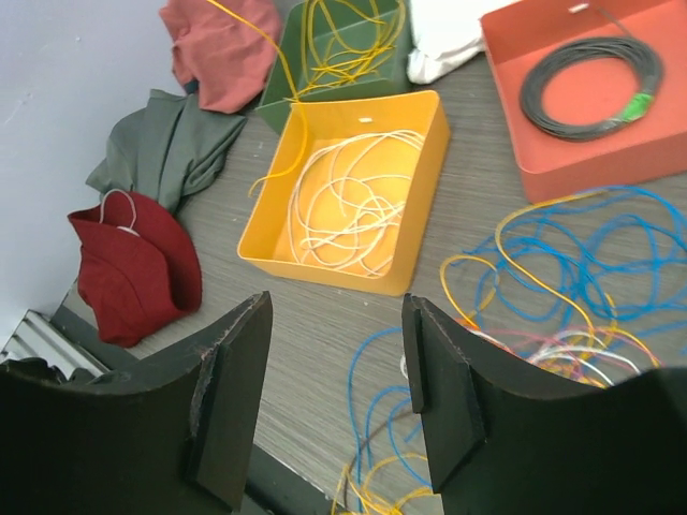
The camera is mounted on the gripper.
1. Which direction in the picture, right or left, would the black coil travel if it were pushed directly away from the gripper?
right
2. Swiping the black coil toward the gripper: right or left, from the camera's view?
left
3. From which side should air be blown at the orange tray located at (x=528, y=29) to move it toward the photo's middle, left or right?
right
4. If the camera pans steadily, which direction, left or right, keeps the white cloth located at (x=447, y=29) in view the longest?
right
